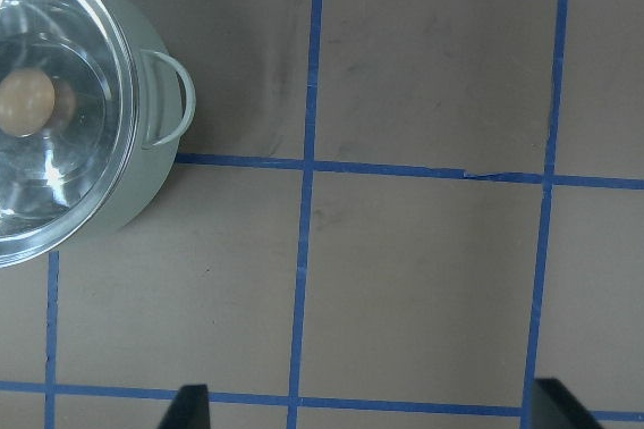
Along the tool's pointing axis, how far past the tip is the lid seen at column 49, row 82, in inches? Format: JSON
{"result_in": 11.6}
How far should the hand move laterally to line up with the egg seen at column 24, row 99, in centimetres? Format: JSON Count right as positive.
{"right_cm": -26.1}
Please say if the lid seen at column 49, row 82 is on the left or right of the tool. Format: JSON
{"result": "left"}
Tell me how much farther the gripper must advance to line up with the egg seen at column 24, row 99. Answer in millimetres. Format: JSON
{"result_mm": 282}
